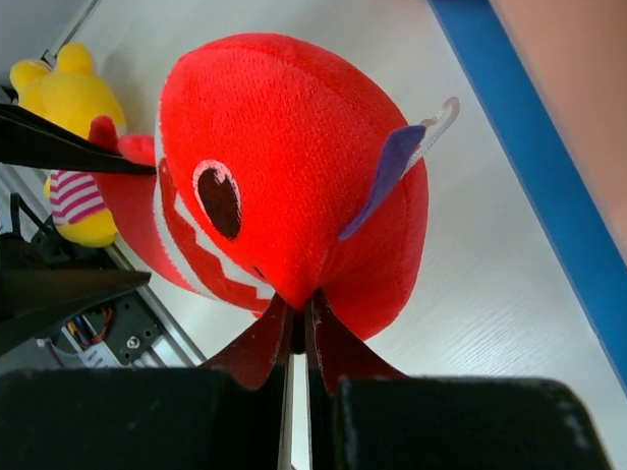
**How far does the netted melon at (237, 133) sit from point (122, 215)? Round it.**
I can't spot any netted melon.

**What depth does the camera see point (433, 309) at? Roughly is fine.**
372 mm

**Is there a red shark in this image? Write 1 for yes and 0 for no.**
1

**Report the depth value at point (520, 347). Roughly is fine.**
354 mm

